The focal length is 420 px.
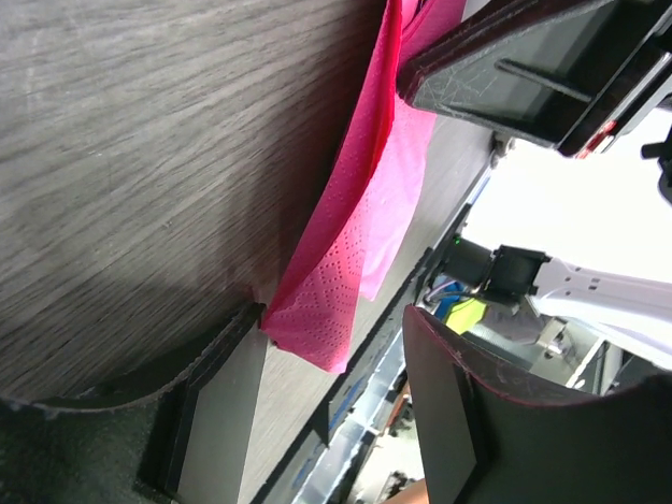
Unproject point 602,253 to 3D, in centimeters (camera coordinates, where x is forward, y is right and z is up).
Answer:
(80.2, 51.4, -0.2)

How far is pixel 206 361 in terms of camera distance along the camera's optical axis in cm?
9.2

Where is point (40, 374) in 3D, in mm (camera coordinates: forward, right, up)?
(81, -57, -24)

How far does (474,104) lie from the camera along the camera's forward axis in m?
0.169

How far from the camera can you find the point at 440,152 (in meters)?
0.318

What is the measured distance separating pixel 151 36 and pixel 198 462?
0.258 feet

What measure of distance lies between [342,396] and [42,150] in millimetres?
399

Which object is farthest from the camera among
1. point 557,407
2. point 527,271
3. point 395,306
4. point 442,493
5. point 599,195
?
point 599,195

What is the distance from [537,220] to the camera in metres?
0.838

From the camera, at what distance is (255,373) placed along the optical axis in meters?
0.142

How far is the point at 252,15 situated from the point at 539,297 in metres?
0.513

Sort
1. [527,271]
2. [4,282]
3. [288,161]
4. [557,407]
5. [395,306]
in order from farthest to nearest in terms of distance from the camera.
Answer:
[527,271] → [395,306] → [288,161] → [4,282] → [557,407]

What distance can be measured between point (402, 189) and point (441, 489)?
0.137 metres

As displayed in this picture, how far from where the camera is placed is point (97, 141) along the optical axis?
70 millimetres

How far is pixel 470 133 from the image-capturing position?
409 mm

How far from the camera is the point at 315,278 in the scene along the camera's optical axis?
13.4 cm

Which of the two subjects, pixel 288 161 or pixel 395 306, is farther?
pixel 395 306

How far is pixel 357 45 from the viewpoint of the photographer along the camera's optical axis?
5.30 inches

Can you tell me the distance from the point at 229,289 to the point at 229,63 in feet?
0.223

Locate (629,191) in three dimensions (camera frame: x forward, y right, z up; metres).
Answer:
(0.723, 0.510, 0.105)

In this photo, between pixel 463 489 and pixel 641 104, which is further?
pixel 641 104

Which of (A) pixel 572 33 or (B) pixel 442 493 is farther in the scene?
(A) pixel 572 33
